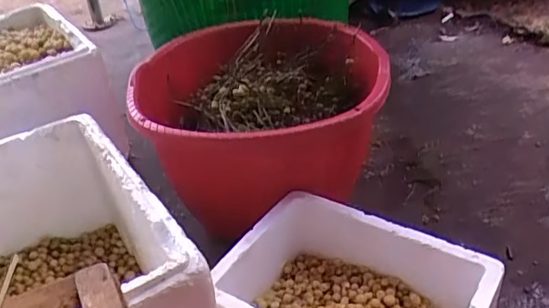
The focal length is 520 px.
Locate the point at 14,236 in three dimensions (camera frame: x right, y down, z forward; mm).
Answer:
(-474, 150, 943)

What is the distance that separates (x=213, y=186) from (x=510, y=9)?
64.63 inches

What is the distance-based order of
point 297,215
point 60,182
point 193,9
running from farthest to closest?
point 193,9
point 60,182
point 297,215

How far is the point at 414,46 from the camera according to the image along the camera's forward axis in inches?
74.54

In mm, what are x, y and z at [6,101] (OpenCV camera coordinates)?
(-561, -110, 1085)

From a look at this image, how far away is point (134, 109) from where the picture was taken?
0.899 meters

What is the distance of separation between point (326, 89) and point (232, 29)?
9.58 inches

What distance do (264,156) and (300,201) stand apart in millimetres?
113

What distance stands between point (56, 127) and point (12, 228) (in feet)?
0.734

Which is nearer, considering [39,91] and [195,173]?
[195,173]

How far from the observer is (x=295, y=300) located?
831 millimetres

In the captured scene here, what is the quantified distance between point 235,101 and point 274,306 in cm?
42.4

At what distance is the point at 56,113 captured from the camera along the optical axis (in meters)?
1.195

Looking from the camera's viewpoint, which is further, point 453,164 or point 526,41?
point 526,41

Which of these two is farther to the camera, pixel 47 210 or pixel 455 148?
pixel 455 148

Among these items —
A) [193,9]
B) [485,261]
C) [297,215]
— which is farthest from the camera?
[193,9]

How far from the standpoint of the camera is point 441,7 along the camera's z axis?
2208mm

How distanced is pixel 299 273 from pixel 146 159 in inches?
24.70

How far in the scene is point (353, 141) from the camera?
0.940 metres

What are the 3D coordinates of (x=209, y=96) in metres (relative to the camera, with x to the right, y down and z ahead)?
(-0.140, -0.124, 1.110)

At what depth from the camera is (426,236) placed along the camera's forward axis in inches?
30.34

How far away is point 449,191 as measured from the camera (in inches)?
44.11

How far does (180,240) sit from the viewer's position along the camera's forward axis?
61.6 centimetres
